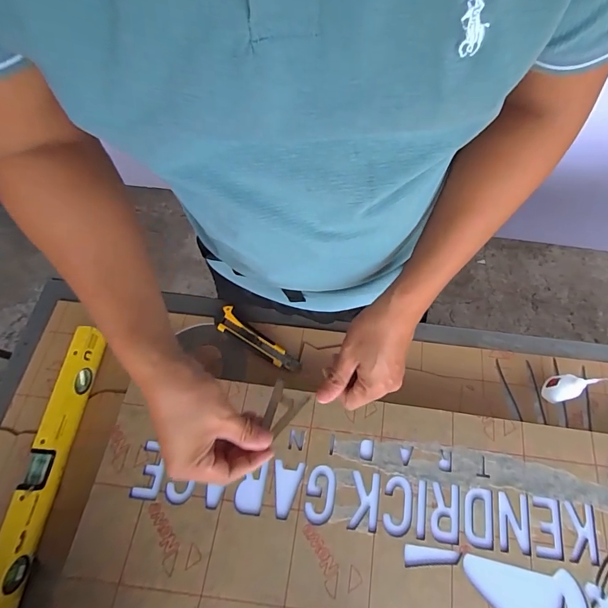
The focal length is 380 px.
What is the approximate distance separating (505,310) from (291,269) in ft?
4.291

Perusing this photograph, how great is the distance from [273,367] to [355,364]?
0.244 m

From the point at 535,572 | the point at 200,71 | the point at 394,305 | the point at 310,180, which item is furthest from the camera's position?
the point at 535,572

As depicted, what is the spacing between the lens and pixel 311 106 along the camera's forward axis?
0.738ft

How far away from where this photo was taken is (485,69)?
0.614 feet

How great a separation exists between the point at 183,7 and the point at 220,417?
11.97 inches

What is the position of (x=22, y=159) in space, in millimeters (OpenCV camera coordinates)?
(-223, -120, 328)

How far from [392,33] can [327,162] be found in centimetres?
10.5

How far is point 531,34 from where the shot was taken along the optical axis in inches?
6.83

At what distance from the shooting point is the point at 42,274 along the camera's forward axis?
1631mm

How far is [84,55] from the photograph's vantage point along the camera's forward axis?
0.208 metres

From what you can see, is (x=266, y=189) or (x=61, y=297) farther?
(x=61, y=297)

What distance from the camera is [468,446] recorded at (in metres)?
0.519

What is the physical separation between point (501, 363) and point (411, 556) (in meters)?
0.311

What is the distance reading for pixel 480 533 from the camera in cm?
48.3

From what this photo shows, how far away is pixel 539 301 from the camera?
1406 millimetres

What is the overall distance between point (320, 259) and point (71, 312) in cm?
52.7

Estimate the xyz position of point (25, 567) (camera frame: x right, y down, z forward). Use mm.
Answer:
(-340, 325, 543)

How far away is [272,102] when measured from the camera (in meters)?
0.221

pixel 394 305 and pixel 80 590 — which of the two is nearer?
pixel 394 305

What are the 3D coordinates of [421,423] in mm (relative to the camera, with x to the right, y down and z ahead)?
(172, 168, 533)

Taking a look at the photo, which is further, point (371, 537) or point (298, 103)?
point (371, 537)

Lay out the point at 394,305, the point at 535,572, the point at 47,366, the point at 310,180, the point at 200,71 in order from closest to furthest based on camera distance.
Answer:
the point at 200,71
the point at 310,180
the point at 394,305
the point at 535,572
the point at 47,366
